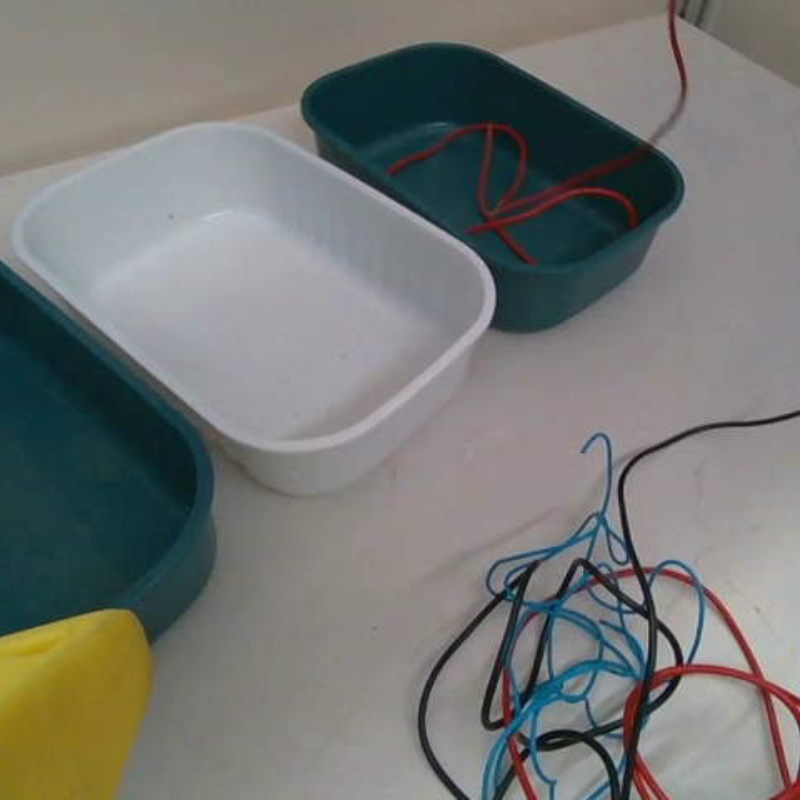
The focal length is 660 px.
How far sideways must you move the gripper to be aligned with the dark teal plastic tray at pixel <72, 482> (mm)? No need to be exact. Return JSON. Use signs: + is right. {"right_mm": -195}
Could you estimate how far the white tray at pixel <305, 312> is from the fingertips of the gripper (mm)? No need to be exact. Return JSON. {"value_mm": 333}
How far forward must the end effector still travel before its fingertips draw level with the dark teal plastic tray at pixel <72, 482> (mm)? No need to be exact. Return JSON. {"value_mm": 198}
